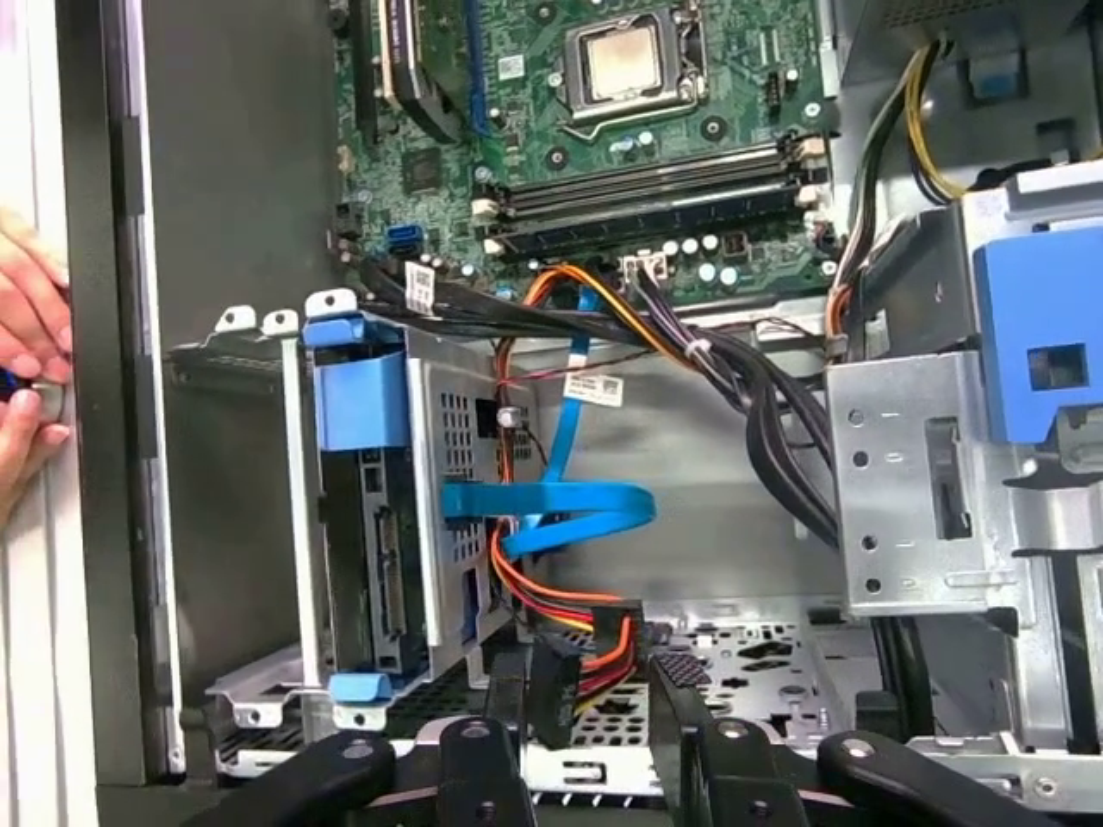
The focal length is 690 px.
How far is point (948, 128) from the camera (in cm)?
30.3
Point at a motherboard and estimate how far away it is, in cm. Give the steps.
Location: (607, 136)
Edge pixels: (338, 154), (826, 154)
Size in the image = 826 - 338 = 488 px
Actual size ~ 24.5 cm
Depth = focal length * actual size / size in the image = 690 * 24.5 / 488 = 34.6 cm
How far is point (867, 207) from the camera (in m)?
0.300
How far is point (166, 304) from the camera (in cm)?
21.9
